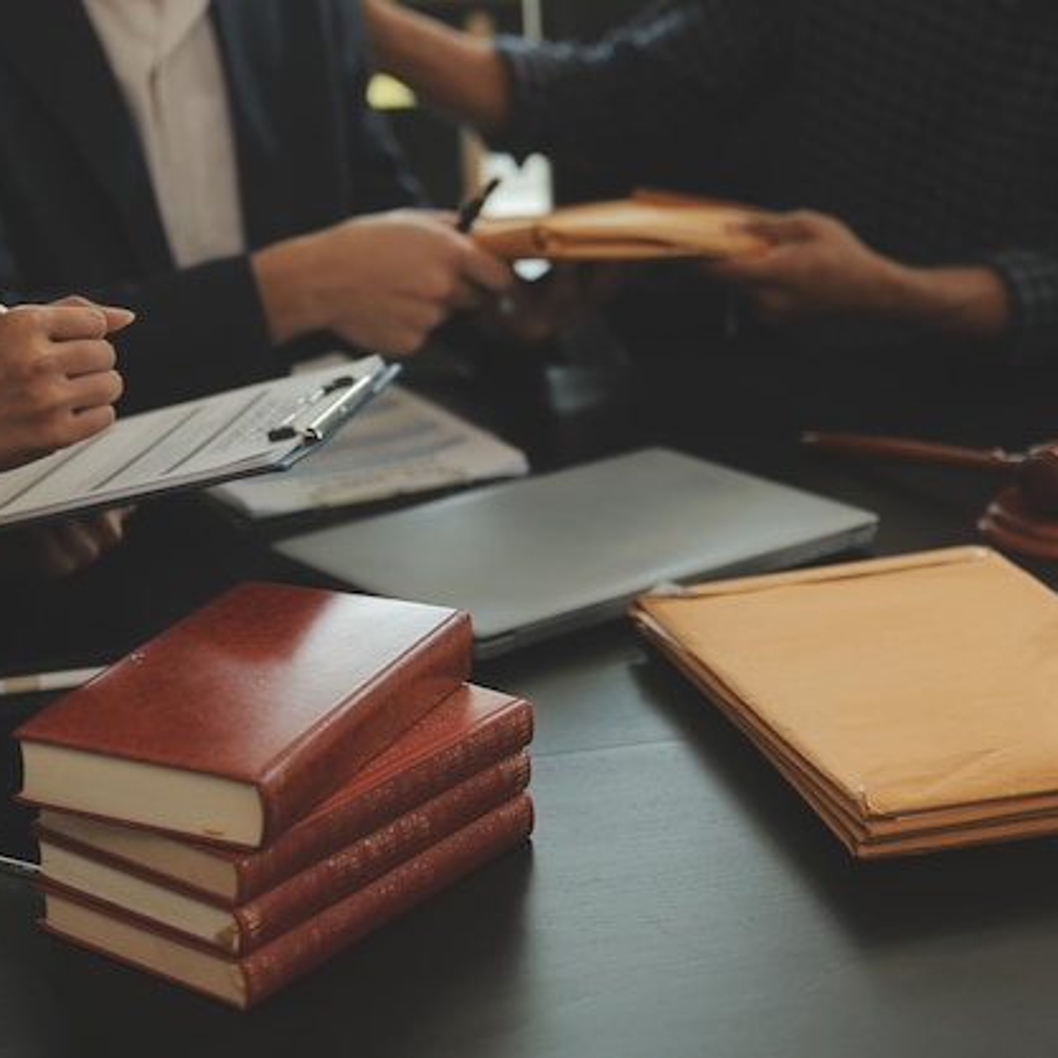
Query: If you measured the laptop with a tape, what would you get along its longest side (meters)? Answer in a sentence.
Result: In the real world, the longest dimension of the laptop is about 0.33 meters.
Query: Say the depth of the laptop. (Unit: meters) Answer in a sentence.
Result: Seen from the camera, the laptop lies at a depth of 1.42 meters.
